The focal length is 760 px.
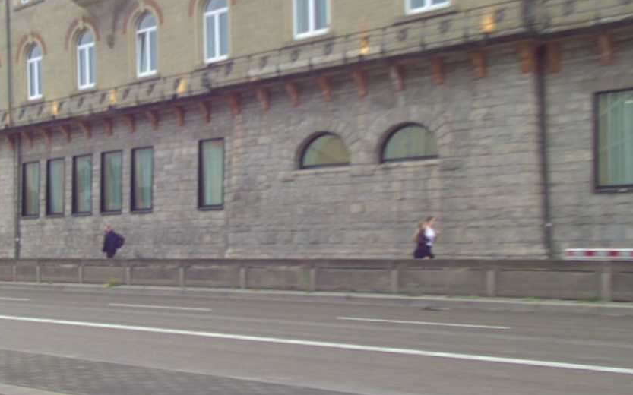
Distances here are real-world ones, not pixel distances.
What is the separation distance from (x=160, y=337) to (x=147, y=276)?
414 inches

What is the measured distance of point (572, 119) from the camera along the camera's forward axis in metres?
19.7

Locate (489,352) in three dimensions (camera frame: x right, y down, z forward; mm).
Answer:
(2108, 1893, 9952)

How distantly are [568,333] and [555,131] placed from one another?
887 centimetres

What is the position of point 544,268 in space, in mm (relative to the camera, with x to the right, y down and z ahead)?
(4392, 1386, 16005)

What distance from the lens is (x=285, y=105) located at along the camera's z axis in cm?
2321

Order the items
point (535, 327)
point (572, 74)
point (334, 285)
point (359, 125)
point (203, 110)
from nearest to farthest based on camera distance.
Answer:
1. point (535, 327)
2. point (334, 285)
3. point (572, 74)
4. point (359, 125)
5. point (203, 110)

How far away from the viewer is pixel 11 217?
100ft

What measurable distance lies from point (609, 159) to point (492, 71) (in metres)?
3.39

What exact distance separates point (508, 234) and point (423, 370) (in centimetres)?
1168

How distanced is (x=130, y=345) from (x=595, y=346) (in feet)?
20.1

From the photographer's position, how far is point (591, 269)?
51.2ft

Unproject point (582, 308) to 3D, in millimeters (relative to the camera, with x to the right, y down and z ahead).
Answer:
(4846, 2041, 15205)

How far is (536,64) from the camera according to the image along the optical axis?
785 inches

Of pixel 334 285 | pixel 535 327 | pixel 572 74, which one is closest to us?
pixel 535 327

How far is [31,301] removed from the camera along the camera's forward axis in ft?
62.6

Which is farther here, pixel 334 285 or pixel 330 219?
pixel 330 219

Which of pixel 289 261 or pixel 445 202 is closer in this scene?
pixel 289 261

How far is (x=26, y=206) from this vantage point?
30.5 meters

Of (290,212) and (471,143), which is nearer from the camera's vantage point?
(471,143)

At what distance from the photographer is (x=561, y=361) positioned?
30.1ft

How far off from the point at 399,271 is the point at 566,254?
14.7 ft

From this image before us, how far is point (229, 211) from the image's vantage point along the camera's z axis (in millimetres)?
24721
